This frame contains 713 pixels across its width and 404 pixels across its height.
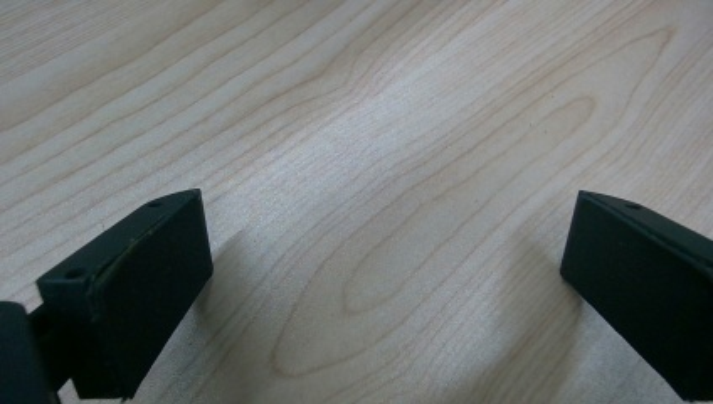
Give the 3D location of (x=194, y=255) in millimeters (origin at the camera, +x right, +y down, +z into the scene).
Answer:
(-38, 12, 85)

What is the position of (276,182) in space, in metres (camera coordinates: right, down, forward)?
(-0.032, -0.008, 0.147)

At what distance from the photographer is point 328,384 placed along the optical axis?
0.117 metres

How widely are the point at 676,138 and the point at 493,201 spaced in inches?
3.60

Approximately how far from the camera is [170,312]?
7.6cm

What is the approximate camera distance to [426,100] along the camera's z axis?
0.164 meters

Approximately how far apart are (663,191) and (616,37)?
0.285ft

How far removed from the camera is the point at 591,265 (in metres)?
0.091

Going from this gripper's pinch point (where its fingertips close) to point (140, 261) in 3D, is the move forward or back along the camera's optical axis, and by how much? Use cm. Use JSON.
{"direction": "back", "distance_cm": 4.5}

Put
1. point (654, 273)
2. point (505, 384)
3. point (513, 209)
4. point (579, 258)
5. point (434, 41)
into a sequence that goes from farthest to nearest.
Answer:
point (434, 41)
point (513, 209)
point (505, 384)
point (579, 258)
point (654, 273)

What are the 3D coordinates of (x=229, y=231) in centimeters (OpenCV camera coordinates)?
(-4.8, 1.1, 13.8)

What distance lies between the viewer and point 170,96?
0.163m

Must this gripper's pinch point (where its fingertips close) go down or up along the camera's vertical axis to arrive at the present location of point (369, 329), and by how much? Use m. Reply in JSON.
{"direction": "down", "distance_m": 0.041}

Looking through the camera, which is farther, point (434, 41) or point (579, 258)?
point (434, 41)

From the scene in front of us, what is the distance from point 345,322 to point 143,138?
0.373ft

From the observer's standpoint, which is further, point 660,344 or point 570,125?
point 570,125

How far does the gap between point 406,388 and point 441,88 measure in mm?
125

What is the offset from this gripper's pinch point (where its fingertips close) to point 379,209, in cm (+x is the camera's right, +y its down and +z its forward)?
(-0.1, 0.1, 3.1)

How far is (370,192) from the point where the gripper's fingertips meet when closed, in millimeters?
35

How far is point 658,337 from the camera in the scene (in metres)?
0.075

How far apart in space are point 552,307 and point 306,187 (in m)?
0.100

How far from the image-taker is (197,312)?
0.106 meters

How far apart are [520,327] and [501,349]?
10mm

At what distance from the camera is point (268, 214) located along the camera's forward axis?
141mm

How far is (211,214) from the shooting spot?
140 mm

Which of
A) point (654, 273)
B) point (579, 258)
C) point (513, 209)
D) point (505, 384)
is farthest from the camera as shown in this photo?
point (513, 209)

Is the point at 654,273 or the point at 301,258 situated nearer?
the point at 654,273
